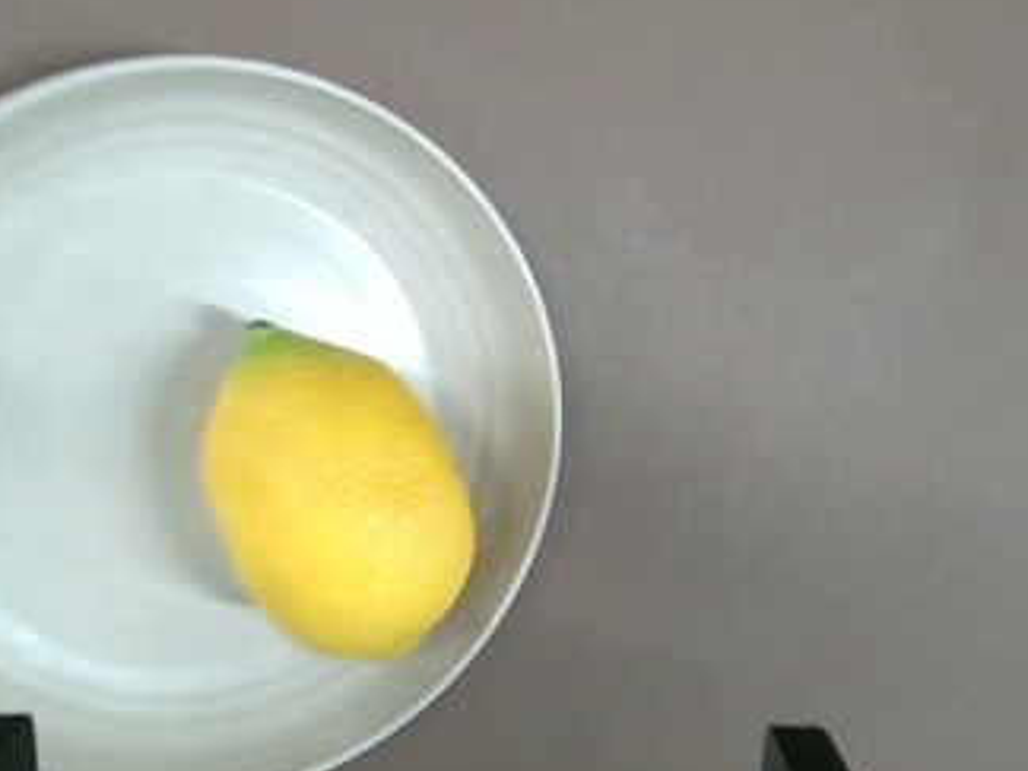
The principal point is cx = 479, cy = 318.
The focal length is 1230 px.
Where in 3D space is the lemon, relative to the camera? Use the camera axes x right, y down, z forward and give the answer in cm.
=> (-3.4, 4.2, 29.1)
